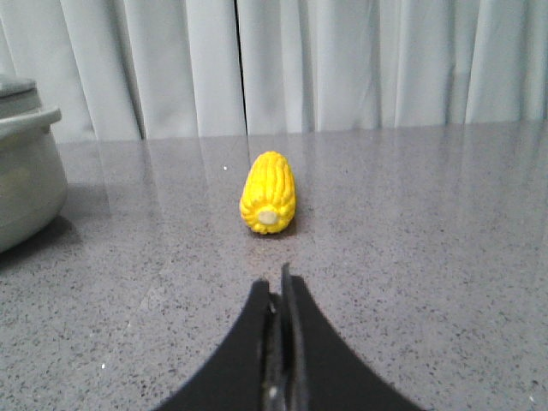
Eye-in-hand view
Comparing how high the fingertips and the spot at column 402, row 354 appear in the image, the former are higher.
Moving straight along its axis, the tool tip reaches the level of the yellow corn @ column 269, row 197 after 0.25 meters.
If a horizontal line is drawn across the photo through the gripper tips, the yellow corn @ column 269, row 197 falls above it.
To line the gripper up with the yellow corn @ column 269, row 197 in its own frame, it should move 0.01 meters left and 0.06 meters down.
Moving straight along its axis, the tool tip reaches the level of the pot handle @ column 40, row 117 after 0.25 meters.
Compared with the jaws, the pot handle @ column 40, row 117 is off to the left.
